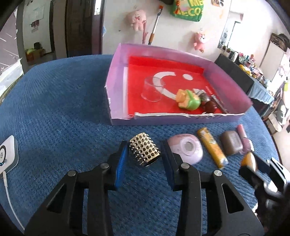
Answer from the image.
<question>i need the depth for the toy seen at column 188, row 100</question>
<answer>It's about 17.9 centimetres away.</answer>
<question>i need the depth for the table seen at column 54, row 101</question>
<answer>It's about 16.8 centimetres away.</answer>
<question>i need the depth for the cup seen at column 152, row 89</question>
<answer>It's about 18.8 centimetres away.</answer>
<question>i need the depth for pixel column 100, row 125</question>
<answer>It's about 15.5 centimetres away.</answer>
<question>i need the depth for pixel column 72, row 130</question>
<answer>It's about 14.0 centimetres away.</answer>
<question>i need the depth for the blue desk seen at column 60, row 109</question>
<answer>It's about 16.0 centimetres away.</answer>
